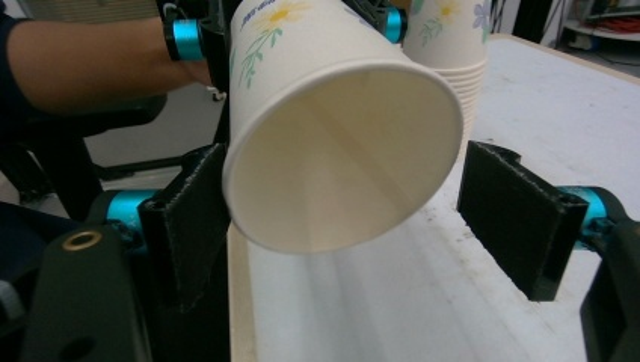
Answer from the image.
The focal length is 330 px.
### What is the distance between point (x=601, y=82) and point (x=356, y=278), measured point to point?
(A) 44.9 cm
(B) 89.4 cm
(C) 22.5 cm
(A) 44.9 cm

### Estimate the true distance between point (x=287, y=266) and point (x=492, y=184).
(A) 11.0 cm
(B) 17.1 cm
(B) 17.1 cm

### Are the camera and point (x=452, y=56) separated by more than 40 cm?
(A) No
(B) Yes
(A) No

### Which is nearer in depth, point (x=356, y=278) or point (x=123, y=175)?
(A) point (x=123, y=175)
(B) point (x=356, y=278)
(B) point (x=356, y=278)

